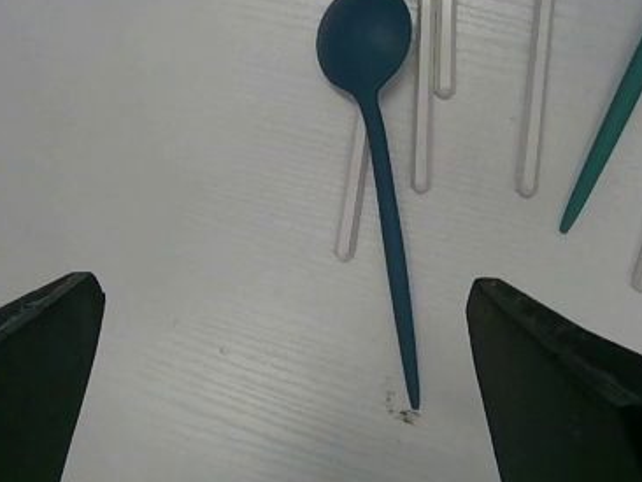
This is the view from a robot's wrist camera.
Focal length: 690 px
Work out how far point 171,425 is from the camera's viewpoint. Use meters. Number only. 0.309
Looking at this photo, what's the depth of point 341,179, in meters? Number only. 0.285
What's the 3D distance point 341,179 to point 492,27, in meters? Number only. 0.085
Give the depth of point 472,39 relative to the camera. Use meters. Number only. 0.271
